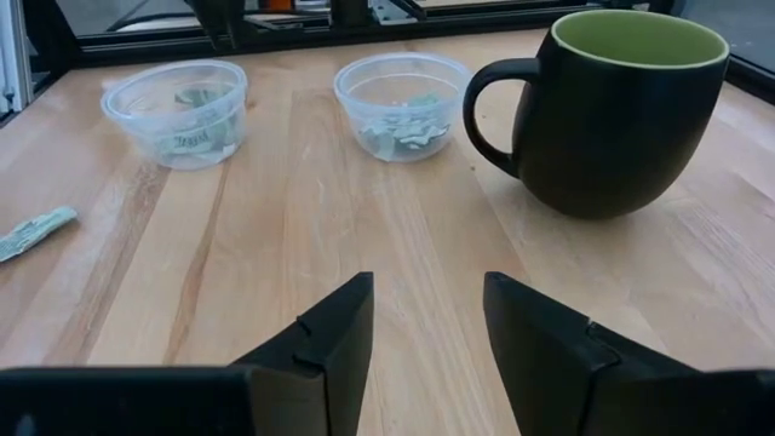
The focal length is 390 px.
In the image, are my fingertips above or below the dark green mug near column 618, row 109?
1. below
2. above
1
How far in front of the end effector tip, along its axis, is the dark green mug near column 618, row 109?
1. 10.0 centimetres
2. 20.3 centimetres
1
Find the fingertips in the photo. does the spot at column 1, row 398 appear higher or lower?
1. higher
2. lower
2
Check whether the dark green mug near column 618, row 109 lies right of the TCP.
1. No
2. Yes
2
